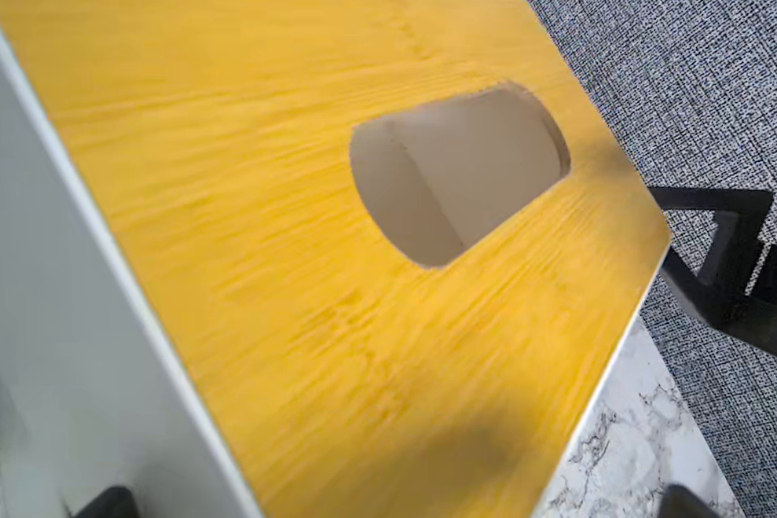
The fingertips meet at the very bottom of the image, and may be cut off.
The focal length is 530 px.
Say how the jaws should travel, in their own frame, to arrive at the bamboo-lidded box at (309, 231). left: 0.014 m, up: 0.043 m and forward: 0.020 m
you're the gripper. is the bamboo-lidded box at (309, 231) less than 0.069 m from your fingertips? yes
